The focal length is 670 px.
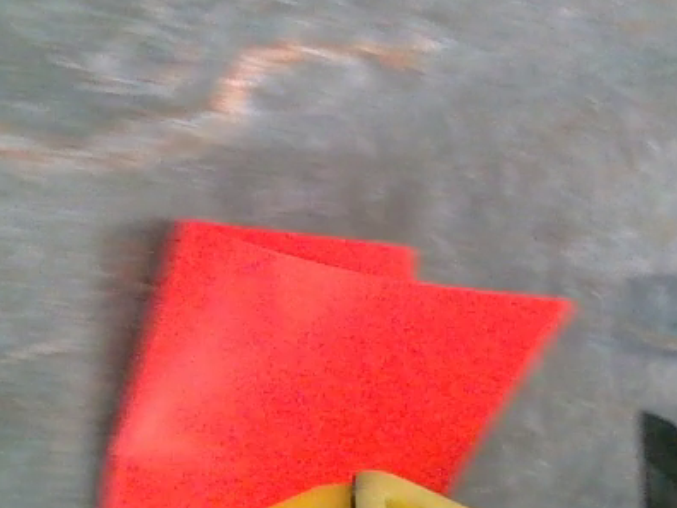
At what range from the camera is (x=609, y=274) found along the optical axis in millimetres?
315

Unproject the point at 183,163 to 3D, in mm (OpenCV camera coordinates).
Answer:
(-33, -20, 147)

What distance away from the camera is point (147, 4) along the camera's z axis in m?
0.141

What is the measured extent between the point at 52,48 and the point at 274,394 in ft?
0.283

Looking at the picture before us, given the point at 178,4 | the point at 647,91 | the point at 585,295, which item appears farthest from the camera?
the point at 647,91

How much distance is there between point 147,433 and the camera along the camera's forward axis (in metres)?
0.139

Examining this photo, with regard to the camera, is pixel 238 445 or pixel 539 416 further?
pixel 539 416

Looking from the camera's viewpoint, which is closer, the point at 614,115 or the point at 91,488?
the point at 91,488

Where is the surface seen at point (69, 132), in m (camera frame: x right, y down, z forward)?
(-0.051, -0.023, 0.129)

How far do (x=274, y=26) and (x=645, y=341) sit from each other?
0.275 meters

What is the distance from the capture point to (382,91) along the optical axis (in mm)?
195

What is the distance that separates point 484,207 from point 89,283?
145 millimetres

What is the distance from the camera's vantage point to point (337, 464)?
16.9cm

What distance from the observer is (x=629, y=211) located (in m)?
0.333

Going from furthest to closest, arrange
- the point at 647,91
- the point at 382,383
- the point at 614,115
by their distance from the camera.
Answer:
the point at 647,91 → the point at 614,115 → the point at 382,383

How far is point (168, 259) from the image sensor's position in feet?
0.474

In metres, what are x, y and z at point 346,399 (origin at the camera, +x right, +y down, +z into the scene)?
(0.002, 0.036, 0.167)

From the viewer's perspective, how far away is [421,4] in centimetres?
20.8

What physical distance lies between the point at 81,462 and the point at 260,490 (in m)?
0.044

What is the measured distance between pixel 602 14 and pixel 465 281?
0.549ft

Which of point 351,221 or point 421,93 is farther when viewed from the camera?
point 421,93

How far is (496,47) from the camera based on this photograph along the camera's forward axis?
9.47 inches

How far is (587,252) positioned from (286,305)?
18.7 centimetres
